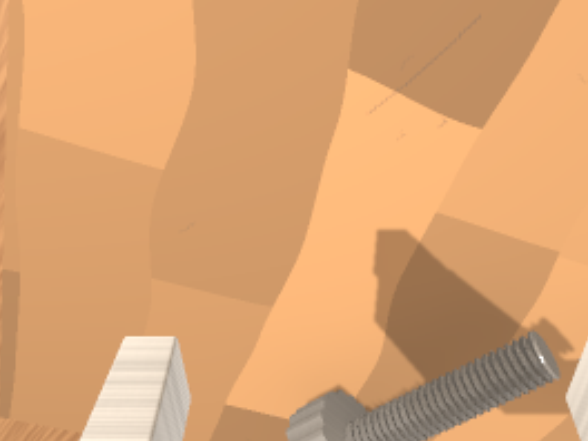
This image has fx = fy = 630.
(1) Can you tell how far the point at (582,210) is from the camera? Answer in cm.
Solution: ~21.5 centimetres
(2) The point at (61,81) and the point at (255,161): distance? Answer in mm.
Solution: ~63 millimetres
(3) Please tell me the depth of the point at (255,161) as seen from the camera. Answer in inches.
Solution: ~8.3 inches
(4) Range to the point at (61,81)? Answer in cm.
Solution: ~20.0 centimetres
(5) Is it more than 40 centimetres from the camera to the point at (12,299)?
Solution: no
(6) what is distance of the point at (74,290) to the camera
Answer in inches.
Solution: ~9.8 inches
